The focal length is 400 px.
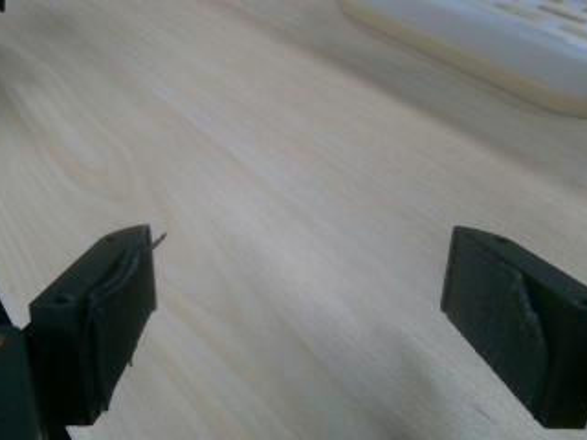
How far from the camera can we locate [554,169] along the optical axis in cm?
16.0

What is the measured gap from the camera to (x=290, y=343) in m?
0.131

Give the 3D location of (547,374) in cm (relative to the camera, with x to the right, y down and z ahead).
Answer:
(4.3, 2.7, 7.2)

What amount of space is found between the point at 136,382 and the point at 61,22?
248 millimetres

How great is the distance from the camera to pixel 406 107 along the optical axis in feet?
0.605

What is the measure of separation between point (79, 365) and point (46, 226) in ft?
0.421

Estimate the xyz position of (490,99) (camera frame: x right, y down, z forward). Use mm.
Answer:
(86, -53, 183)

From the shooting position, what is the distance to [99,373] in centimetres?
6.5

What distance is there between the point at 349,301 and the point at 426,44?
0.137m

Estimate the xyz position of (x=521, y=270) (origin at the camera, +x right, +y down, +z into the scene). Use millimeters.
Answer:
(43, 10, 78)

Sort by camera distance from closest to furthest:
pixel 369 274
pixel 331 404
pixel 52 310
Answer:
pixel 52 310, pixel 331 404, pixel 369 274

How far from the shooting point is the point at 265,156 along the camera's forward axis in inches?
6.91

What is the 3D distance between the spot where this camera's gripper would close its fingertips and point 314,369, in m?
0.043

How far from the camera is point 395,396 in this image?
121 mm

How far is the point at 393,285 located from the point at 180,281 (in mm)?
76

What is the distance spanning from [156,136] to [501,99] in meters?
0.158

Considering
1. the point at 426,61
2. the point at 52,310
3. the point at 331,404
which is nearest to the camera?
the point at 52,310

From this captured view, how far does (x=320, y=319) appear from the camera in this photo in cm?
13.5

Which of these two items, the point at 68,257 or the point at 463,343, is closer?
the point at 463,343

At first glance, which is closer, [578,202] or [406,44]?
[578,202]

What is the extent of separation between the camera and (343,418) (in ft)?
0.388

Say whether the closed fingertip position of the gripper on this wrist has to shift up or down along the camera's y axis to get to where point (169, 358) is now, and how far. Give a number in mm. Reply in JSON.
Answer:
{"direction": "down", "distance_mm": 40}

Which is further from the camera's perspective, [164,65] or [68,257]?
[164,65]

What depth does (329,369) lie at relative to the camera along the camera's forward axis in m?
0.126

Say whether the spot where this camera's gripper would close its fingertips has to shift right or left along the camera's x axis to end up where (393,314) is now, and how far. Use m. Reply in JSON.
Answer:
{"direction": "right", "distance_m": 0.033}

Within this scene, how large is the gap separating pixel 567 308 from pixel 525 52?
138 mm

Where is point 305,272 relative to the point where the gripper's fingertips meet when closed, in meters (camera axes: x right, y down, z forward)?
(0.004, 0.012, 0.032)
